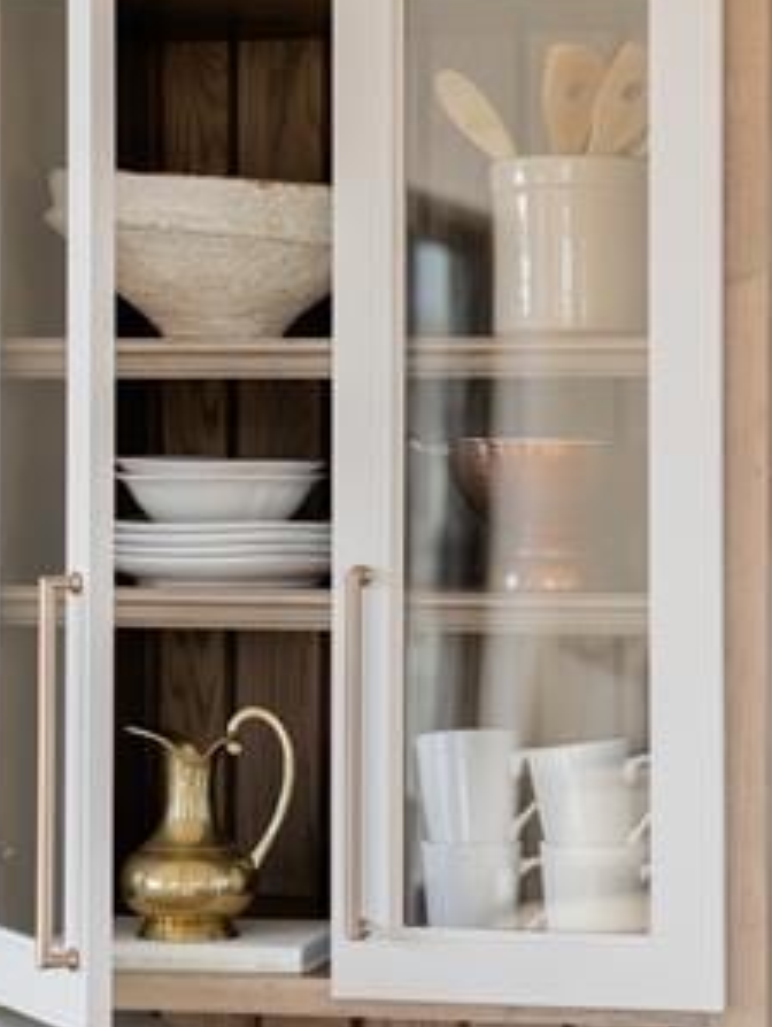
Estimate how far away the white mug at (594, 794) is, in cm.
249.8
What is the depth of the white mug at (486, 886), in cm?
251.6
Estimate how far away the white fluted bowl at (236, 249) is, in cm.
261.5
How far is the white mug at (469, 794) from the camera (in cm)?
252.0
